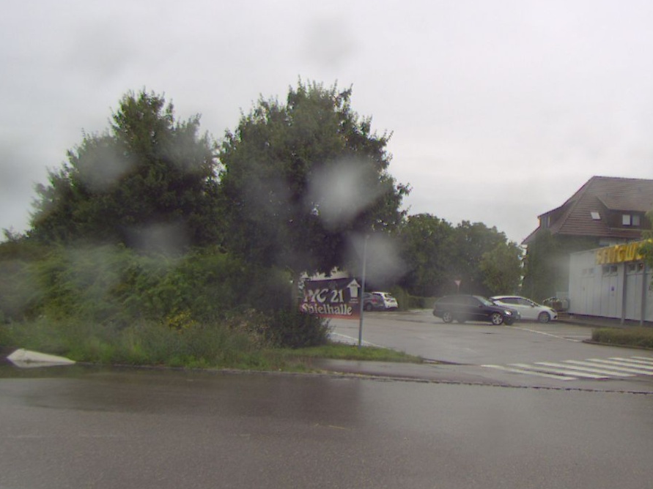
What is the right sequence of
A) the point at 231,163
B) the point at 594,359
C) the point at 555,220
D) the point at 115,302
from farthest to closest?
the point at 555,220 > the point at 115,302 > the point at 231,163 > the point at 594,359

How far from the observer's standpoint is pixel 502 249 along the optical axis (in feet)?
142

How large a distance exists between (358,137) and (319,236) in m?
2.78

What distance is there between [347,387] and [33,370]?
6915mm

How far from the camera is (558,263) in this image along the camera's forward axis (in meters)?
59.3

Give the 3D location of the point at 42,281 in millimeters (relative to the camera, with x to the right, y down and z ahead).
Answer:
(-7581, 967, 19715)

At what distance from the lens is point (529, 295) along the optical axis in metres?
50.0

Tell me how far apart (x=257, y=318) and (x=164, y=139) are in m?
6.26

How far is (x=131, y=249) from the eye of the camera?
18.2m

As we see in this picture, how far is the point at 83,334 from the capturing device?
43.6ft

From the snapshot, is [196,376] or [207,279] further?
[207,279]

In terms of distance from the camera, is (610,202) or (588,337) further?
(610,202)

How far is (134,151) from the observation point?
20.4 meters

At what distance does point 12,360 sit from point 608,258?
1210 inches

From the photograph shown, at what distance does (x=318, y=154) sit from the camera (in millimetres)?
16191

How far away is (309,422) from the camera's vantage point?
659 inches

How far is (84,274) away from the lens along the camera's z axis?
1911 cm

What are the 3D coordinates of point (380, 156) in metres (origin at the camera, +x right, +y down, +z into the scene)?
(1.34, -2.08, 17.92)

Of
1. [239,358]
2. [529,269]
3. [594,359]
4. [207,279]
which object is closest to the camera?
[239,358]

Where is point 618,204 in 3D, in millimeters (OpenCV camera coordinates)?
(24689, -3239, 60210)

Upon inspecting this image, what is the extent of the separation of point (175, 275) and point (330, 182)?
503 cm

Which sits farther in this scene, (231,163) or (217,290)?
(217,290)

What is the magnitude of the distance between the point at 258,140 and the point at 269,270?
3.91 meters
